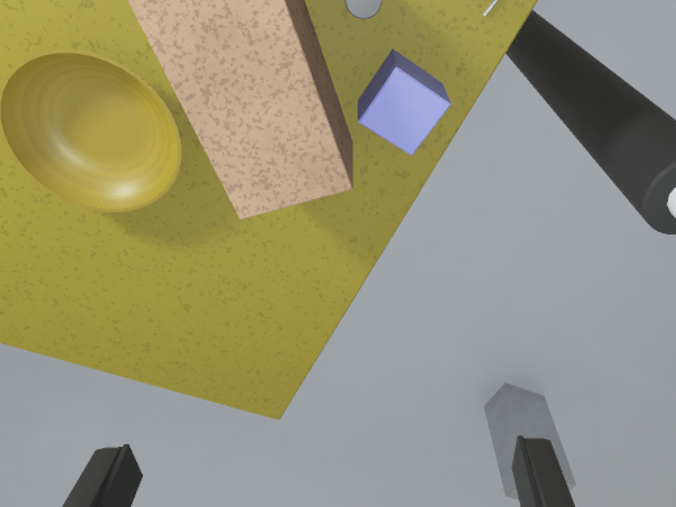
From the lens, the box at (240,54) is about thirty-seven centimetres away.
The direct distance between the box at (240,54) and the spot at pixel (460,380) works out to one hundred seventy-six centimetres.
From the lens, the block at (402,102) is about forty-two centimetres away.
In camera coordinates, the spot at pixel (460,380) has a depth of one hundred ninety-four centimetres.
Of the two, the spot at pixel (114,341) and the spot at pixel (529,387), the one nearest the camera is the spot at pixel (114,341).
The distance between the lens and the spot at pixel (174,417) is two hundred eight centimetres.
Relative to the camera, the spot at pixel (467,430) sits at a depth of two hundred ten centimetres.
